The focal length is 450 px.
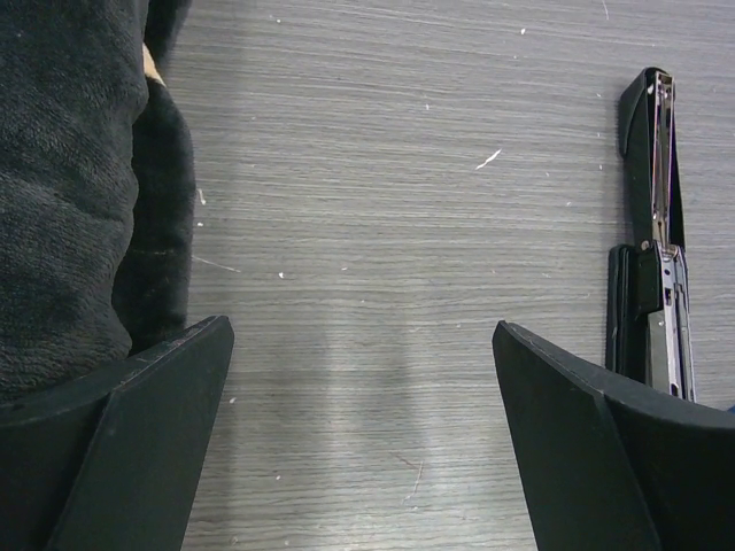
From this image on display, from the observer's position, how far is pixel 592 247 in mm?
295

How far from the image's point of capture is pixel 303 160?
11.12 inches

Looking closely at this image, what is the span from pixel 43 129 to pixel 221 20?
0.696ft

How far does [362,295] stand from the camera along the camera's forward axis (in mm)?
261

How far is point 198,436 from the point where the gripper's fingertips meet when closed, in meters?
0.06

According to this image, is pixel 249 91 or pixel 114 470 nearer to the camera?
pixel 114 470

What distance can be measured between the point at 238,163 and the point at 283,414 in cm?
15.1

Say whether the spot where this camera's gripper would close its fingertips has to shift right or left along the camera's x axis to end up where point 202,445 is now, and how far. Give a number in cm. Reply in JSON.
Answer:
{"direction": "left", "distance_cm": 4.4}

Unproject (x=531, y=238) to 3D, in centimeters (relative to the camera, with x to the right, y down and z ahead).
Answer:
(10.5, -2.5, 29.0)

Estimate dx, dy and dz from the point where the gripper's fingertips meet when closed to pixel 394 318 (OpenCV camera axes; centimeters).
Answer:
(1.8, 0.7, 11.1)

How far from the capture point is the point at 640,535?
7.4 cm

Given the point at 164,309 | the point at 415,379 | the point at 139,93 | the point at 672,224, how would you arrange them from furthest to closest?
1. the point at 672,224
2. the point at 415,379
3. the point at 164,309
4. the point at 139,93

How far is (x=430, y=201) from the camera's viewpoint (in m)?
0.29

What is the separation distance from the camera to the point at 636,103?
0.31 m

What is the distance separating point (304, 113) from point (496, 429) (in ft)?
0.74

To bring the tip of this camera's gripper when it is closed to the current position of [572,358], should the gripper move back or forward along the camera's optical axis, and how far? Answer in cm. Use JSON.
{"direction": "back", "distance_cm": 4.2}

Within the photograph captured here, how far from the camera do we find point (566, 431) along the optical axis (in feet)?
0.31

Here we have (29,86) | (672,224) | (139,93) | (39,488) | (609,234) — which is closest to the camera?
(39,488)

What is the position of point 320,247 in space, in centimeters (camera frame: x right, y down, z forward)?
(-2.8, -1.8, 26.7)

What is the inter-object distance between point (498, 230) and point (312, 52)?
0.577ft

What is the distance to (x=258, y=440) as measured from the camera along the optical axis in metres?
0.23

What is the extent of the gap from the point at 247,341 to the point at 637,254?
0.795 ft

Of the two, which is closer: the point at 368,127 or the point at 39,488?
the point at 39,488

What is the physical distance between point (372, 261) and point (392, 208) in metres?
0.04

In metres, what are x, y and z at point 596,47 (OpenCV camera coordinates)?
(0.180, -0.181, 0.351)

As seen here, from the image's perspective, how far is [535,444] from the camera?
11.2cm

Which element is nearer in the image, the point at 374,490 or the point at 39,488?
the point at 39,488
